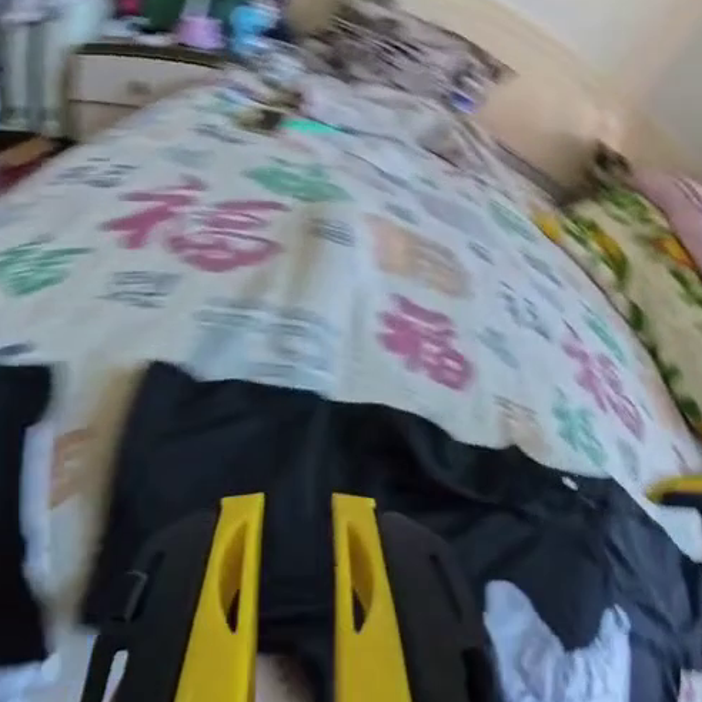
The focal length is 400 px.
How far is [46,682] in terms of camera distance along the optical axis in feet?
0.427

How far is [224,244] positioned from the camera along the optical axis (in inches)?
18.35

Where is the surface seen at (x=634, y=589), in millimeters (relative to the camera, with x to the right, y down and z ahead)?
(371, 257, 372)

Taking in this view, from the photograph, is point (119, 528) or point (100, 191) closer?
point (119, 528)

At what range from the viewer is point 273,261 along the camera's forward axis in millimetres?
468

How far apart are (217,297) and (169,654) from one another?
0.374 m

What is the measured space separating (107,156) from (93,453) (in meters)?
0.559

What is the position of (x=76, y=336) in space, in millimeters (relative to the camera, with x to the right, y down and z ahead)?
(-235, -29, 304)

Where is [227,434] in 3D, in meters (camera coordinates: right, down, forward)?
(-0.090, 0.058, 0.277)

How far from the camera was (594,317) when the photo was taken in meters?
0.875

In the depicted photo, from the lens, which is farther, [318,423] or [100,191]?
[100,191]

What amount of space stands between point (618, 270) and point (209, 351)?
122.8cm

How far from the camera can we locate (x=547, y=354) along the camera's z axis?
618 mm

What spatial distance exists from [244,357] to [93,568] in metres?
0.217

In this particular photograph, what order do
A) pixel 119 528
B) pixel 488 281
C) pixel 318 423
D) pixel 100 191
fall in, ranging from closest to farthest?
pixel 119 528 → pixel 318 423 → pixel 100 191 → pixel 488 281

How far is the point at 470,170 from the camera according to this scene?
119.4cm

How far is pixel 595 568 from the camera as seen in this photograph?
360 millimetres

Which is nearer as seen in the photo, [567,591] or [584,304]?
[567,591]

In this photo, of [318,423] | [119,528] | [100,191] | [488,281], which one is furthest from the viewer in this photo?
[488,281]

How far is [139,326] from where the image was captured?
336 mm

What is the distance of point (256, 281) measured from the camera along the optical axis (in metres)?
0.432

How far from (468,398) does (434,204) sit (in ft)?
1.764

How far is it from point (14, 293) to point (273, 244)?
29.6cm
